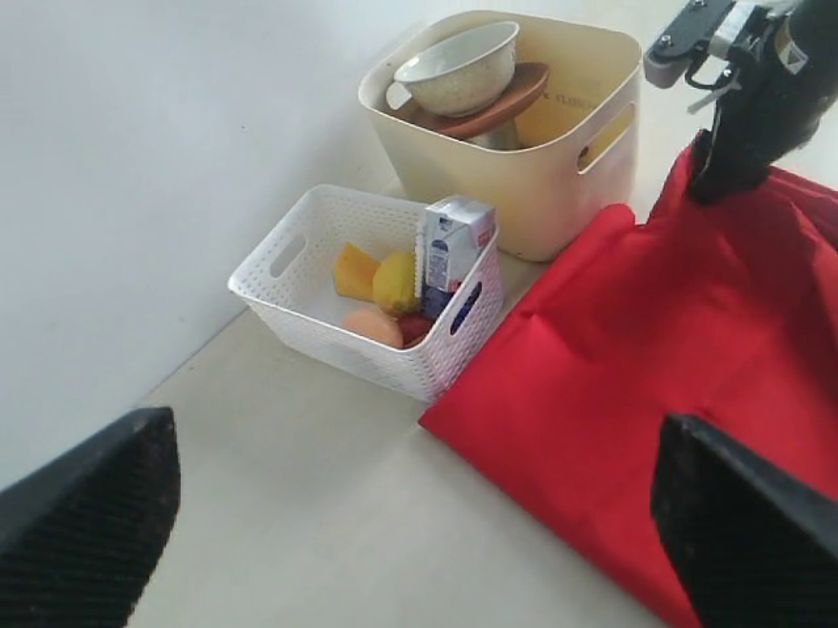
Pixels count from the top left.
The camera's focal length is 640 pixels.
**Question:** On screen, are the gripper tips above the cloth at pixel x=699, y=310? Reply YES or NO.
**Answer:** NO

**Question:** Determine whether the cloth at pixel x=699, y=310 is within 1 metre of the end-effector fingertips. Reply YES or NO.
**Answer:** YES

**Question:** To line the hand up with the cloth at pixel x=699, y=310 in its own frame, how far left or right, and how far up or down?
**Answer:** 220 mm right, then 125 mm down

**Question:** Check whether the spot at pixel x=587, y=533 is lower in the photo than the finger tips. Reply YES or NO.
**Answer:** YES

